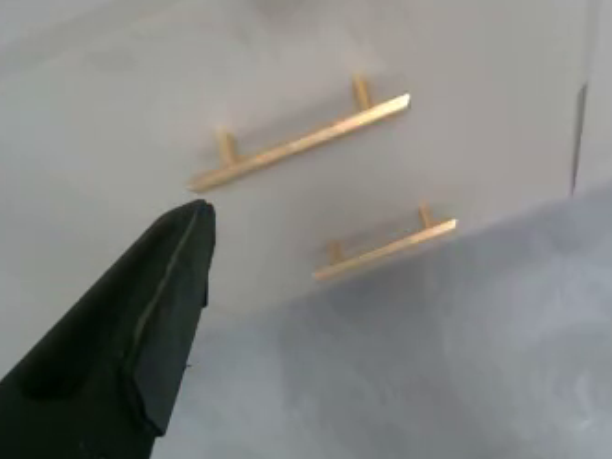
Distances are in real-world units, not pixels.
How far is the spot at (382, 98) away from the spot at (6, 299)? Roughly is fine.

It comes to 35 cm.

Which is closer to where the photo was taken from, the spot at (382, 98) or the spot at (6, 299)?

Closer: the spot at (382, 98)

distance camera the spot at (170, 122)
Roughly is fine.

I'd estimate 40 cm.

